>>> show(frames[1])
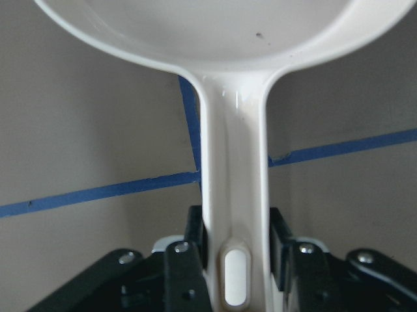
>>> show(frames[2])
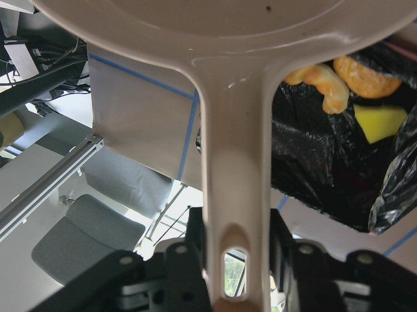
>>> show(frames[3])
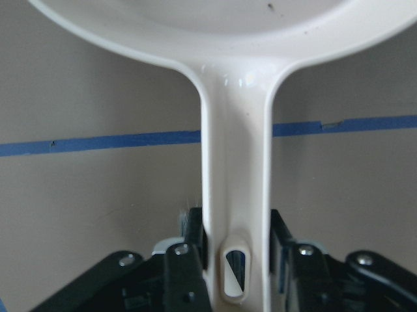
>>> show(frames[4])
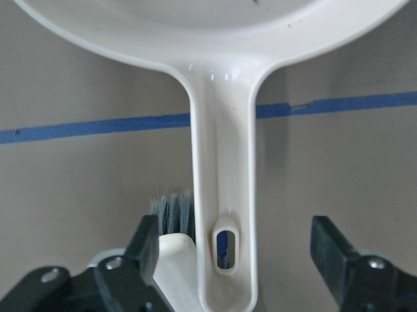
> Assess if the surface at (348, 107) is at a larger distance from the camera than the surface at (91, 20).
Yes.
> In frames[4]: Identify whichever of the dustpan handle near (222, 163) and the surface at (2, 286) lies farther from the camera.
The surface at (2, 286).
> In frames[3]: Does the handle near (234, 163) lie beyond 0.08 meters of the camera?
Yes.
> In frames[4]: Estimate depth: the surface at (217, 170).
About 0.209 meters.
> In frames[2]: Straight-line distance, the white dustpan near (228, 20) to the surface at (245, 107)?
About 0.056 meters.
